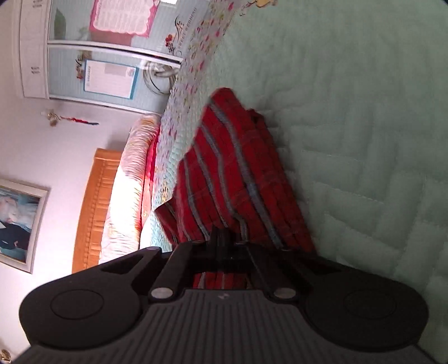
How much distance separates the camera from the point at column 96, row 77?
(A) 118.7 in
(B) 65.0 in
B
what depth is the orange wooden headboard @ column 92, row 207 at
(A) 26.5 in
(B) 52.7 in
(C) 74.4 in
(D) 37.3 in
B
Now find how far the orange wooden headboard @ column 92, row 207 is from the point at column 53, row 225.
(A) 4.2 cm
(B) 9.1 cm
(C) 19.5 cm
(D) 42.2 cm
D
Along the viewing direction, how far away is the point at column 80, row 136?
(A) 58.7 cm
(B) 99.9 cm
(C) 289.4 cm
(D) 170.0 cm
D
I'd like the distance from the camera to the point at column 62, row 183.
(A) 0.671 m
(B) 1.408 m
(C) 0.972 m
B
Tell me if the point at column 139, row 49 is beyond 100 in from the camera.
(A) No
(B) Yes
A
